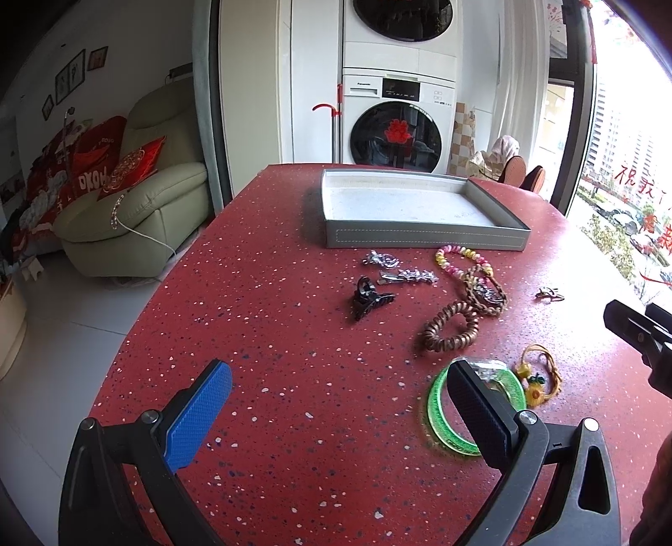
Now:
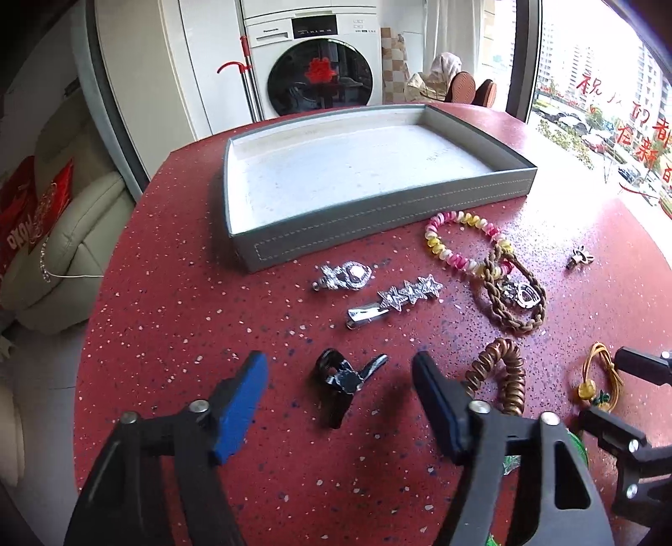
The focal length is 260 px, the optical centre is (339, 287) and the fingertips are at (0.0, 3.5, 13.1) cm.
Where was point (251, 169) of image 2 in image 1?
[335, 195]
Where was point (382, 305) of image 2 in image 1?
[399, 275]
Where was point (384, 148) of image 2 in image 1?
[429, 204]
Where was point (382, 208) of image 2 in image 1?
[416, 231]
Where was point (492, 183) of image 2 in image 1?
[492, 234]
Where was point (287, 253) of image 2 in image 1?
[353, 242]
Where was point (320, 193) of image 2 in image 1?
[380, 217]
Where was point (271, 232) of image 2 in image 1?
[349, 225]
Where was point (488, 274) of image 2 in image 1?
[467, 277]
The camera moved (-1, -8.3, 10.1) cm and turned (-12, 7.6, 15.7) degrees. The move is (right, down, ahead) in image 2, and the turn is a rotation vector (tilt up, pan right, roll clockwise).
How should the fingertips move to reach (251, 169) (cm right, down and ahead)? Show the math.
Match in image 1: (335, 195)
Lens distortion: too large to triangulate
Depth by eye ≈ 26.4 cm
Right of the camera ≈ -10.0 cm
Down from the camera ≈ -13.5 cm
Offset = (right, down, depth) - fingertips = (-10.0, -13.5, 26.4) - (0.0, 3.5, 13.1) = (-10.0, -17.0, 13.3) cm
Would closing now pinch that exact spot? no
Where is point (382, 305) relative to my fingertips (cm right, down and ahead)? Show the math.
Match in image 1: (399, 275)
Lens distortion: small
With the camera's turn undone = (399, 275) rotated by (12, -7.6, -15.7) degrees = (352, 209)
Parallax in y = 209 - 305 = -96 px
Pixels from centre = 209 - 287 = -78 px
Depth = (focal length × move down - pixels from centre × move ahead) / parallax = (260 × (-8.3) - (-78) × 10.1) / (-96) = (-2158 - (-787.8)) / (-96) = -1370.2 / (-96) = 14.3 cm
Right of the camera = (x - centre x) × depth / focal length = (382 - 339) × 14.3 / 260 = 2.4 cm
Down from the camera = (y - centre y) × depth / focal length = (305 - 287) × 14.3 / 260 = 1.0 cm
Offset = (right, down, depth) - fingertips = (2.4, 1.0, 14.3) - (0.0, 3.5, 13.1) = (2.4, -2.5, 1.2) cm
Would closing now pinch that exact spot? no
